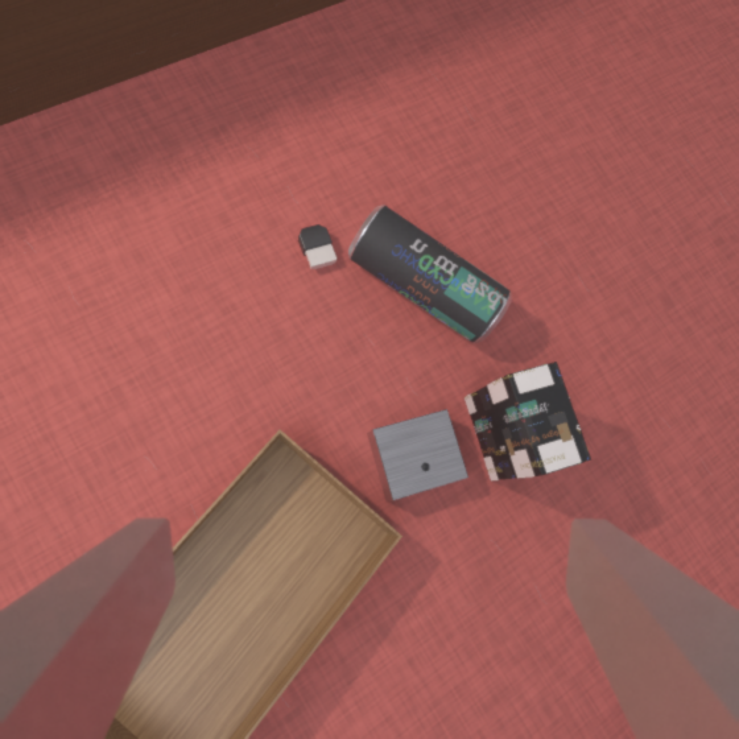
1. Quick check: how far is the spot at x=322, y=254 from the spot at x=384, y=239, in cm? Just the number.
6.0
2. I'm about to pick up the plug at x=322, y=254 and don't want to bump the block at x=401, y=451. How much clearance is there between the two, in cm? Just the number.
14.6
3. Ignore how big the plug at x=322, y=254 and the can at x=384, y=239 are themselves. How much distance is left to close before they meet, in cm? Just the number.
1.1
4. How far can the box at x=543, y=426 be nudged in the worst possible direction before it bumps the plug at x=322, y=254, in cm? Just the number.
15.9
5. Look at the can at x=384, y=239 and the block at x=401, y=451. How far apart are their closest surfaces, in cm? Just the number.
6.3
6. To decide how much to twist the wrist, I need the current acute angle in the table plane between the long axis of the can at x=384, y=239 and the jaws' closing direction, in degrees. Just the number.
32
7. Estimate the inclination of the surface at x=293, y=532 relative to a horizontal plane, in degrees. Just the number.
0
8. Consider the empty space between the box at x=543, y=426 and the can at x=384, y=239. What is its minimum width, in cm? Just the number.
3.9
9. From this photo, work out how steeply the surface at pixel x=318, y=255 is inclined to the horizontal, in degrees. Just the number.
2
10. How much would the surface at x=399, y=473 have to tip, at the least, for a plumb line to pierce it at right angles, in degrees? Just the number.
0
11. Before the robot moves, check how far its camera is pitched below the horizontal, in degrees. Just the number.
73
